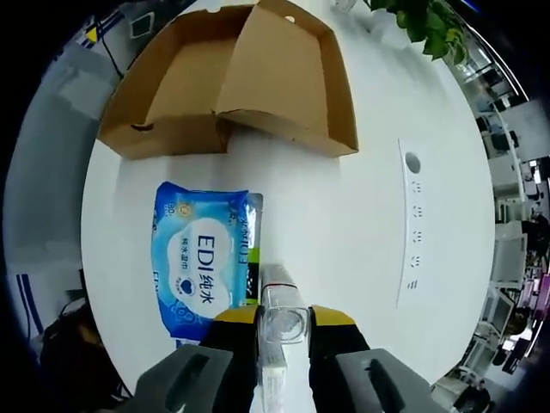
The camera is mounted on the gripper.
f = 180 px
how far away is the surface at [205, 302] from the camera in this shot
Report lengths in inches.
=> 6.6 in
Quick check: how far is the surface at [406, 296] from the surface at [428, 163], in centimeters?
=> 25.2 cm
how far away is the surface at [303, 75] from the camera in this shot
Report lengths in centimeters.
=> 19.2 cm
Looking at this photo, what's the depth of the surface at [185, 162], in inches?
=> 7.9 in
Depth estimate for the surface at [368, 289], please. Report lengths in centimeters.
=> 23.0 cm
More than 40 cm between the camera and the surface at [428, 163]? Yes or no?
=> no
